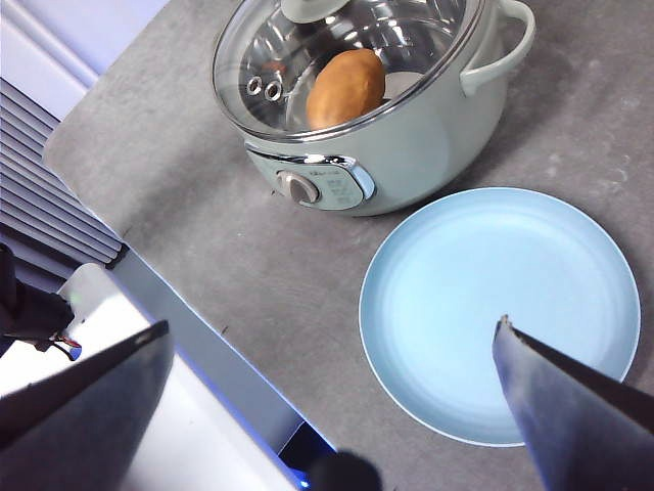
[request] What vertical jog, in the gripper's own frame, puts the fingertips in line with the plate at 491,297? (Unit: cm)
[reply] Move 10.1 centimeters down.
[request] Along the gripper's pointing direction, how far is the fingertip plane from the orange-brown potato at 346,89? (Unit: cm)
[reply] It's 29.9 centimeters.
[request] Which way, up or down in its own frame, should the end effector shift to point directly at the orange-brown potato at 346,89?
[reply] You'd move up.
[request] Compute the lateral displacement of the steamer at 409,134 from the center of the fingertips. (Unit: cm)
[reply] My estimate is 5.5 centimeters to the right.
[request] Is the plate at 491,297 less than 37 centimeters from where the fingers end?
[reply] yes
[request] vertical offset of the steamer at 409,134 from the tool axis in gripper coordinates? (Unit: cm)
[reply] It's 2.5 centimeters up.
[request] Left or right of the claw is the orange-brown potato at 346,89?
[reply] For the orange-brown potato at 346,89, it's right.
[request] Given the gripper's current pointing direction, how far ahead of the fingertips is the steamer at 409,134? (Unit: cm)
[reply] 23.1 centimeters.
